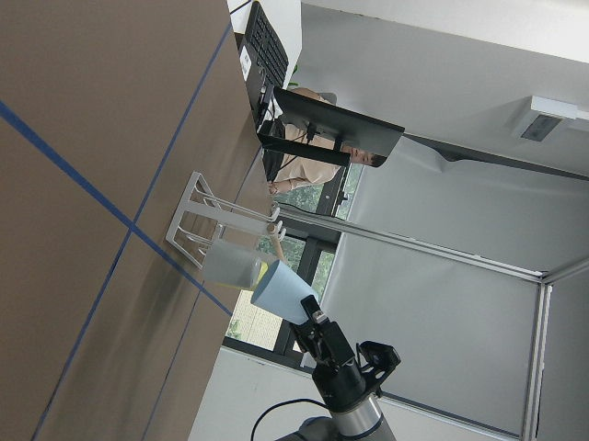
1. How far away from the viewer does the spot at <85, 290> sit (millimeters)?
Approximately 531 mm.
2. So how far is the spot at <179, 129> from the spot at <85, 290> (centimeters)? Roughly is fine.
Looks like 28 cm.
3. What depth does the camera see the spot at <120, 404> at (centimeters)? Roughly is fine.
It's roughly 72 cm from the lens.
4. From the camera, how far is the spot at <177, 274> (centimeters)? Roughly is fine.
Close to 81 cm.
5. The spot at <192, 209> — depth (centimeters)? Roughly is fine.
73 cm.
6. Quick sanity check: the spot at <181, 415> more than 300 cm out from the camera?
No.
